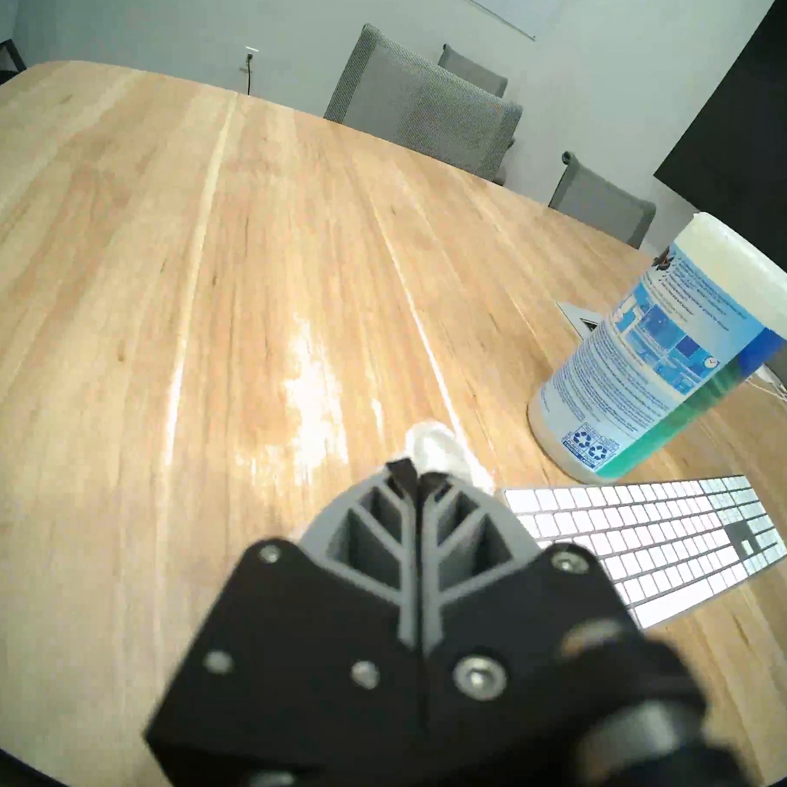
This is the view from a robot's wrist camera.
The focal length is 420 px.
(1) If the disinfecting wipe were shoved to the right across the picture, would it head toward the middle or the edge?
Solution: The edge
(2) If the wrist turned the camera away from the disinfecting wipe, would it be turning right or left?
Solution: Left
